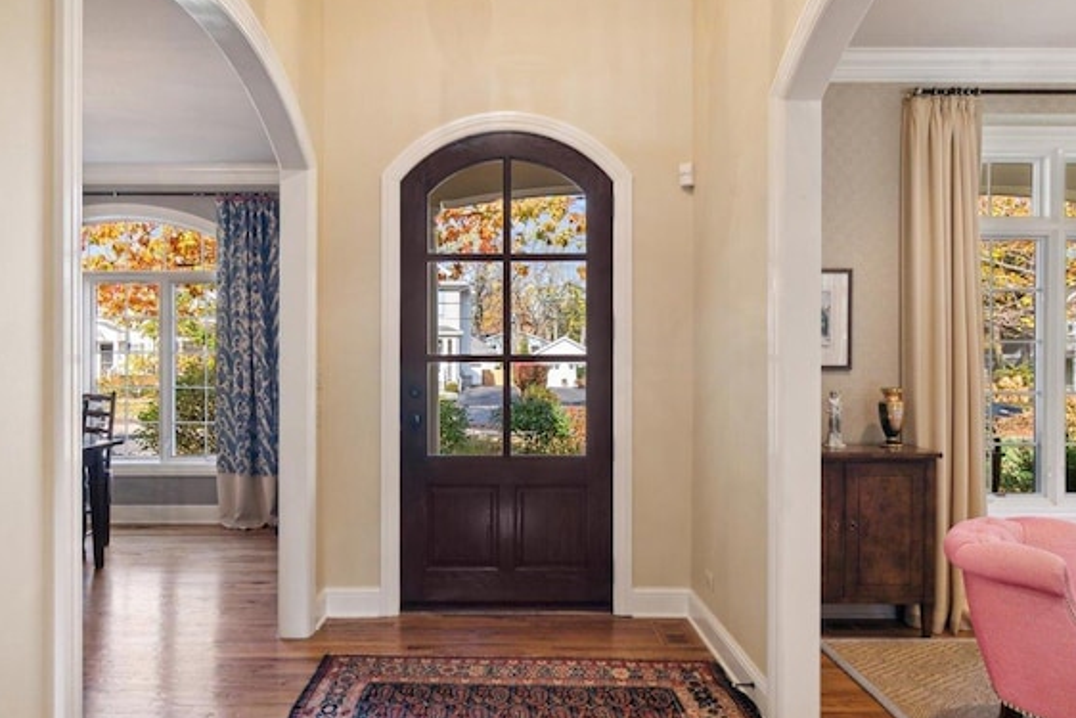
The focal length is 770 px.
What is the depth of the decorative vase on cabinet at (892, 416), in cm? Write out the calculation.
Edges: (890, 387), (890, 445)
True size ≈ 30.5 cm
Apparent size = 445 - 387 = 58 px
Depth = focal length * true size / apparent size = 770 * 30.5 / 58 = 404.9 cm
